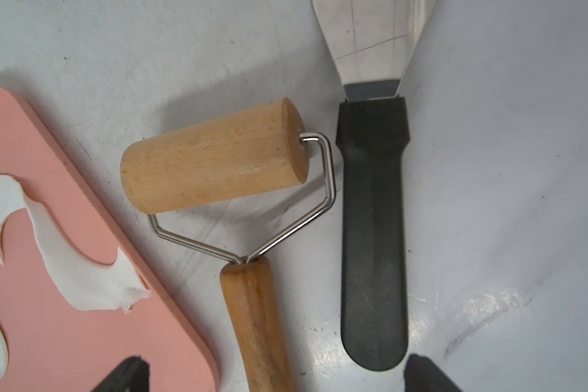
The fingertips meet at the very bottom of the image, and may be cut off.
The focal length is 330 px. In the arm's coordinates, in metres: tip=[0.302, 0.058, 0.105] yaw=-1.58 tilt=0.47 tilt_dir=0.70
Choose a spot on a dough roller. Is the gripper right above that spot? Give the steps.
Dough roller: pixel (214, 155)
Going straight down, the gripper lands at: (332, 268)
Gap right in the picture ≈ -0.049 m
Gap up in the picture ≈ 0.058 m
Picture right, in the arm's axes = (cos(yaw), sin(yaw)) = (cos(-1.58), sin(-1.58)) = (-0.009, -1.000)
Picture up, in the arm's axes = (-sin(yaw), cos(yaw)) = (1.000, -0.009)
Move = gap right × picture right + gap up × picture up = -0.049 × (-0.009, -1.000) + 0.058 × (1.000, -0.009) = (0.058, 0.048) m
New position = tip + move = (0.302, 0.058) + (0.058, 0.048) = (0.360, 0.106) m
Distance to move = √(0.058² + 0.048²) = 0.075 m
Lined up (within 0.02 m)? 0.075 ≥ 0.02, so no
